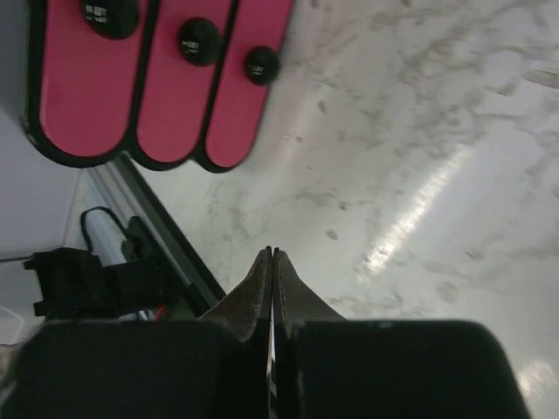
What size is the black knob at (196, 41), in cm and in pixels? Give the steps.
True size ≈ 2.8 cm
Edge pixels: (178, 41), (220, 41)
Apparent size = 220 - 178 = 42 px
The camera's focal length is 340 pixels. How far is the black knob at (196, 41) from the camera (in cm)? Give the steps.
Depth = focal length * true size / apparent size = 340 * 2.8 / 42 = 22.7 cm
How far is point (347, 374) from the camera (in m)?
0.031
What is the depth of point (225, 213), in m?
0.363
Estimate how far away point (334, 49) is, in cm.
26.8
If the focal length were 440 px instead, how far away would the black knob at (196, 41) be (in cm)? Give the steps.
Depth = focal length * true size / apparent size = 440 * 2.8 / 42 = 29.3 cm
